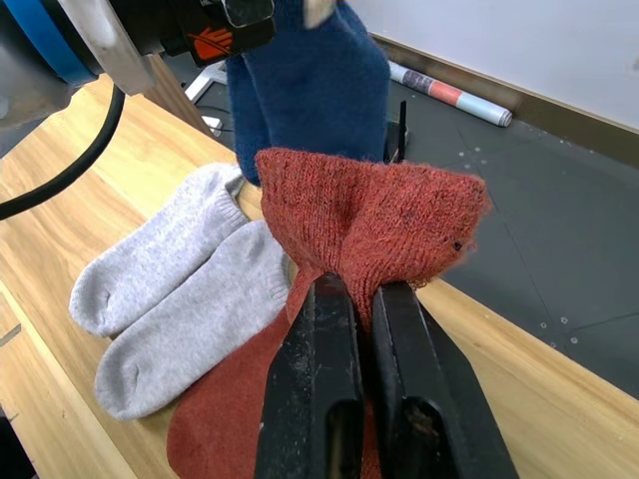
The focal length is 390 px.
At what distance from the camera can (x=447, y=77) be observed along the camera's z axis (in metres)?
1.073

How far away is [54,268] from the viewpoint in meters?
0.372

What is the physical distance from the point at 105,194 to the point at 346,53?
335mm

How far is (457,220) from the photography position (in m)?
0.083

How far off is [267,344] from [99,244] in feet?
0.699

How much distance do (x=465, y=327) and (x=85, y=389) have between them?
293 mm

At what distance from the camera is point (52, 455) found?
0.285 m

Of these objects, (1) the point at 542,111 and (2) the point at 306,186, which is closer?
(2) the point at 306,186

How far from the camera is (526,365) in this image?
23.7 cm

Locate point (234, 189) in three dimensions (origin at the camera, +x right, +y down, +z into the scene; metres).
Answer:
(-0.078, -0.041, 0.347)

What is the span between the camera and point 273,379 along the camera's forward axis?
65 mm

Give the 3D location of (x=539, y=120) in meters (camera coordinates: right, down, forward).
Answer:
(0.548, -0.289, 0.972)

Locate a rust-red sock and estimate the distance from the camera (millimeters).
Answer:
[379, 220], 91 millimeters

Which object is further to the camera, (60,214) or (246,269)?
(60,214)

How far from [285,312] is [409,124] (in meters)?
0.930

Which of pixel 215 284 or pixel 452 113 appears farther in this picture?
pixel 452 113

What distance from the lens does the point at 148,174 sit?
0.400m

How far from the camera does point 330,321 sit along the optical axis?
0.070 metres
